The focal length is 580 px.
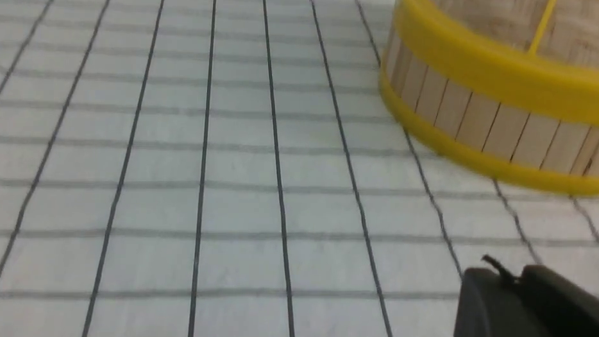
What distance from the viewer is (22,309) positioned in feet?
0.886

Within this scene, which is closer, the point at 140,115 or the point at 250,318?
the point at 250,318

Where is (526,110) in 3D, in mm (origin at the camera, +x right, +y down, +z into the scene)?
(139, -35, 359)

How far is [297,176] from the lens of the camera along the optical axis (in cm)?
36.8

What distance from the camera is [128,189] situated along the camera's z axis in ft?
1.118

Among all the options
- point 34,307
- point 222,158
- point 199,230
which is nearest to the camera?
point 34,307

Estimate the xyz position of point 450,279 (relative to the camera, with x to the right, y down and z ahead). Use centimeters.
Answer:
(8.1, 6.0, 31.5)

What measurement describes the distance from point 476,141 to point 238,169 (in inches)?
6.17

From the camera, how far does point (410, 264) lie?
0.320 m

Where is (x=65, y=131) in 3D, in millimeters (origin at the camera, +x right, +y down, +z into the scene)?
(-153, -24, 376)

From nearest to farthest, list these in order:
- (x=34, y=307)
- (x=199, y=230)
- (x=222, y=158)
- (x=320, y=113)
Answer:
(x=34, y=307) < (x=199, y=230) < (x=222, y=158) < (x=320, y=113)

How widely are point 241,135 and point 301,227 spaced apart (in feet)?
0.308

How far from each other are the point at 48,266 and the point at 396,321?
17.7 cm

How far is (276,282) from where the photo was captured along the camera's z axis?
30.0 cm

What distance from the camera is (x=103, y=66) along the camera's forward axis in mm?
444

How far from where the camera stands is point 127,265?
0.297 m

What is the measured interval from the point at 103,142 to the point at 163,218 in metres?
0.082

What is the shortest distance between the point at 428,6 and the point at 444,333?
0.217 meters

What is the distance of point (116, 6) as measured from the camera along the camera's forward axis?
52.7cm

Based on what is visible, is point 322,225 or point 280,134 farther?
point 280,134

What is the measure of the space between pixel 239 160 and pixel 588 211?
0.734 feet

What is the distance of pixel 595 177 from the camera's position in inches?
14.88
